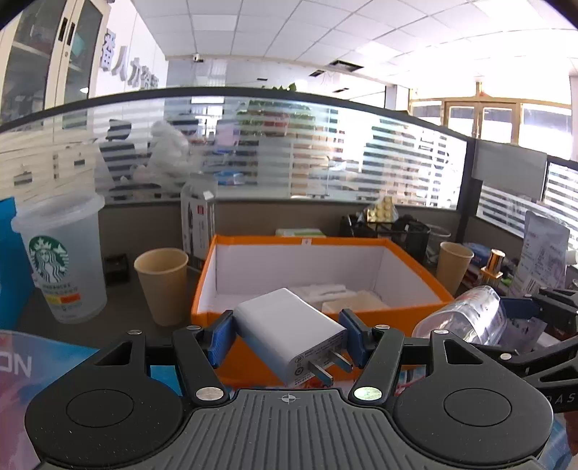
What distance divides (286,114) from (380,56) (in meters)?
4.25

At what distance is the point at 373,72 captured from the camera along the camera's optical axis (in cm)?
416.6

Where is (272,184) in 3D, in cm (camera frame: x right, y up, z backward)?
(-3.5, 12.7, -52.2)

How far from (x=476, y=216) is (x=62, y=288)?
3.045 ft

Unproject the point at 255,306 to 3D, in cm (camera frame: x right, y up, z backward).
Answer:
(-1.7, -2.9, -13.4)

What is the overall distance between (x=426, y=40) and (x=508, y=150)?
3.21 metres

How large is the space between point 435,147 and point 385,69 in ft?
15.45

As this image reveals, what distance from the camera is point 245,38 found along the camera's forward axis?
3034mm

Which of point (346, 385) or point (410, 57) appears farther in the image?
point (410, 57)

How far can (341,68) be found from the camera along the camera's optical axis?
4.24m

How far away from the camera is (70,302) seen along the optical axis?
29.0cm

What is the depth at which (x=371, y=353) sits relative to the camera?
9.6 centimetres

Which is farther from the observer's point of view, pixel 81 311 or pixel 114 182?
pixel 114 182

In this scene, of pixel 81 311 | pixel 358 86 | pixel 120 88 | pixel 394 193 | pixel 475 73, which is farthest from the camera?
pixel 358 86

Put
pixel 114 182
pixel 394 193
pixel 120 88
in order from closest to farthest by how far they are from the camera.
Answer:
1. pixel 114 182
2. pixel 394 193
3. pixel 120 88

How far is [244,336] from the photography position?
0.420ft

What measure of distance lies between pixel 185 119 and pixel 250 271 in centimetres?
30.3

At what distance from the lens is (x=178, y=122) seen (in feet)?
1.40

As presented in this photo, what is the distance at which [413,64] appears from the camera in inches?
131.20

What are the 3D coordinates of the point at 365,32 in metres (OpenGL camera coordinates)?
(0.958, 2.785, -2.531)

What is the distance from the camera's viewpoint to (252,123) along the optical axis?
46.4cm

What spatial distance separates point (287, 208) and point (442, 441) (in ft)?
1.70

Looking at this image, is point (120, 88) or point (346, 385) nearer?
point (346, 385)
